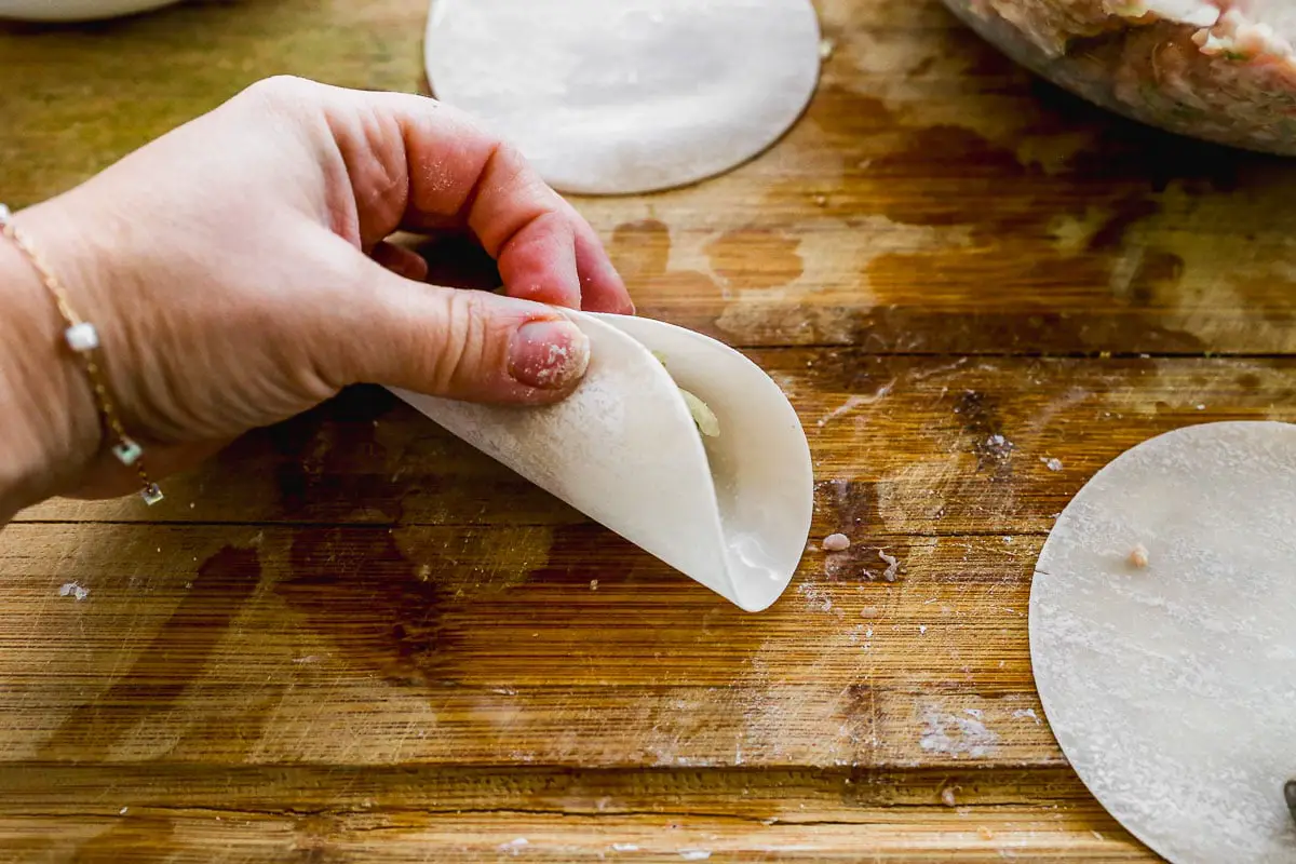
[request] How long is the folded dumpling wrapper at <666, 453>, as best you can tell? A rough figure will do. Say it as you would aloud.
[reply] eight centimetres
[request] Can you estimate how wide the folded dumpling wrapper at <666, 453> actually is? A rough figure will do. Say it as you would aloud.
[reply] four centimetres
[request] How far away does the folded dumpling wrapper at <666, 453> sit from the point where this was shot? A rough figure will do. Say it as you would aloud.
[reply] twenty-four centimetres
